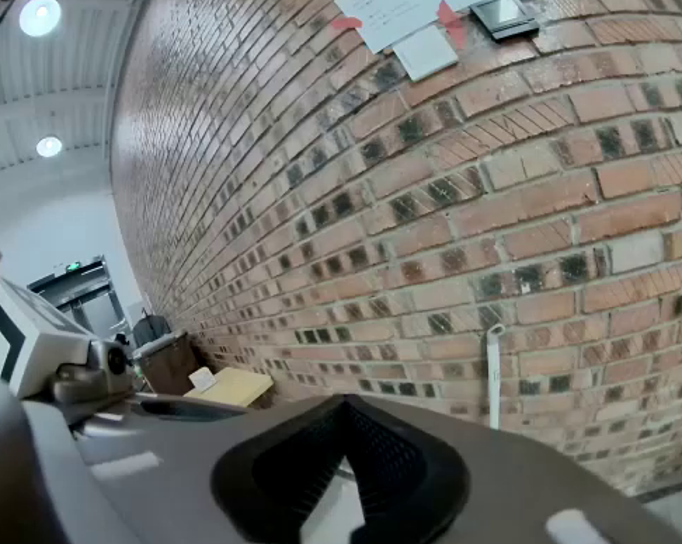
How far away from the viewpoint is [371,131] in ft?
1.201

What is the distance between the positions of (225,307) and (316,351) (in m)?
0.571

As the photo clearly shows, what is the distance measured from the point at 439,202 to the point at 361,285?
240 mm

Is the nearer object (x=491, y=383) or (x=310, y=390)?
(x=491, y=383)

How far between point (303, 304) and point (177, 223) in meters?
0.989

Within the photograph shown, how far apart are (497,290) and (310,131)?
501 millimetres

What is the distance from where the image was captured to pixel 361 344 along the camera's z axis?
53.0 centimetres

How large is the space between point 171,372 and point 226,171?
1.430 metres

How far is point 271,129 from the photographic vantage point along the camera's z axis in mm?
492

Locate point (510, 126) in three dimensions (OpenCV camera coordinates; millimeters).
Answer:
(254, -232, 240)

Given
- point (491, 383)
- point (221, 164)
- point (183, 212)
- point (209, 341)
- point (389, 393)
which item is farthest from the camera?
point (209, 341)

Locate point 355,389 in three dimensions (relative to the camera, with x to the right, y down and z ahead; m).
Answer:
(0.043, 0.364, 0.598)

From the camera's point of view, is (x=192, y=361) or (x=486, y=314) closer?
(x=486, y=314)

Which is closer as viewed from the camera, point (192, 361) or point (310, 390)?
point (310, 390)

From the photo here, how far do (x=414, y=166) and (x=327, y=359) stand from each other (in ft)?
1.861

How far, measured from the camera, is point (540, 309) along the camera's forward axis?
277 mm

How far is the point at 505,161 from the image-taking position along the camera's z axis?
10.26 inches

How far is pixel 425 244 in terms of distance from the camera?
37.2cm

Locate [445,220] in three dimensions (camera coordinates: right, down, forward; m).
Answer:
(0.180, -0.092, 0.342)

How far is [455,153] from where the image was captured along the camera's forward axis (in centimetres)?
30.1

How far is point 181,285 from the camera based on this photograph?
4.301 ft

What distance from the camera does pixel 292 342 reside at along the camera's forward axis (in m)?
0.704

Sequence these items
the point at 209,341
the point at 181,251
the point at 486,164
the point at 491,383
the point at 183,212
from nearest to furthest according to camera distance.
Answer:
the point at 486,164
the point at 491,383
the point at 183,212
the point at 181,251
the point at 209,341
